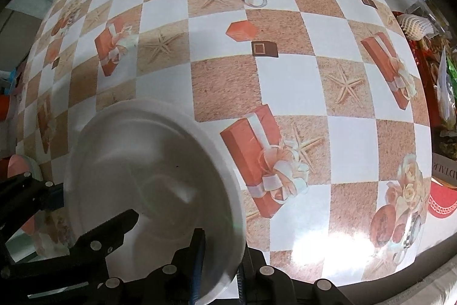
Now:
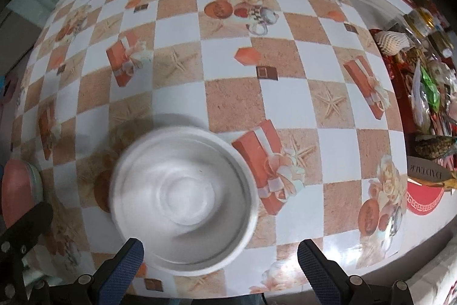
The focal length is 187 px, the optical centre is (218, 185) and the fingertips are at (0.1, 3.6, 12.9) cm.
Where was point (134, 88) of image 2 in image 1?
[119, 77]
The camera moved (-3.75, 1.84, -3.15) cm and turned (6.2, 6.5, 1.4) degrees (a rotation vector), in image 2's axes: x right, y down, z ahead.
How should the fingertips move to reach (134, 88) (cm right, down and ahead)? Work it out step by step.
Same point in image 1: (119, 77)
Lens distortion: too large to triangulate
Depth by eye ≈ 22.3 cm
Right of the camera ≈ -12.2 cm
Down from the camera ≈ -13.9 cm
From the fingertips = (right, down, depth) - fingertips = (-12.2, -13.9, 22.3) - (0.1, 3.6, 12.9) = (-12.3, -17.5, 9.4) cm
If I closed now, would that point be between the fingertips? no
